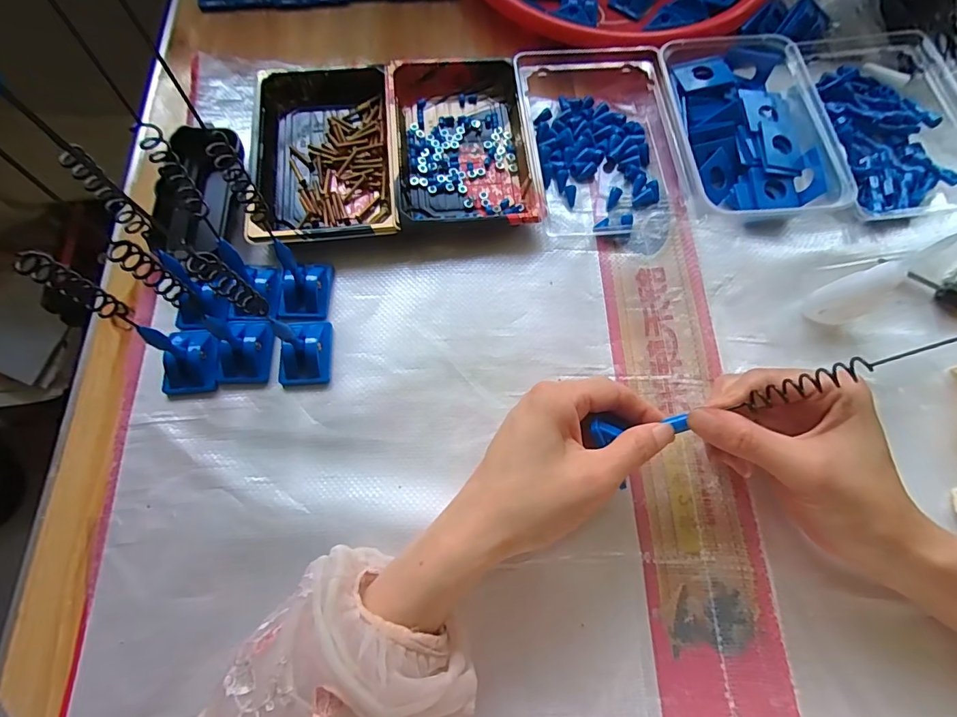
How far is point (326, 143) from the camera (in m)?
0.35
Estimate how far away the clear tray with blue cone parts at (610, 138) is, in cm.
36.9
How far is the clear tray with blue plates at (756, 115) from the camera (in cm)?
36.8
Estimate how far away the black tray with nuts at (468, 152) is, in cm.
36.8
